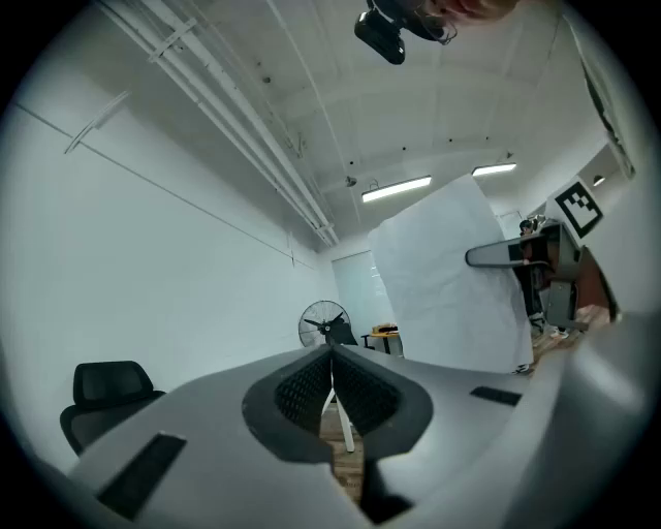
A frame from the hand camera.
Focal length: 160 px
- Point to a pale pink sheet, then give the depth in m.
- I can't tell, because I don't see any pale pink sheet.
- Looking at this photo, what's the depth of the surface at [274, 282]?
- about 1.68 meters
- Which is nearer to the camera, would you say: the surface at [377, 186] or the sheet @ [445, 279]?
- the sheet @ [445, 279]
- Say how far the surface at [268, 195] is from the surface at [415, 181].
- about 2.16 meters
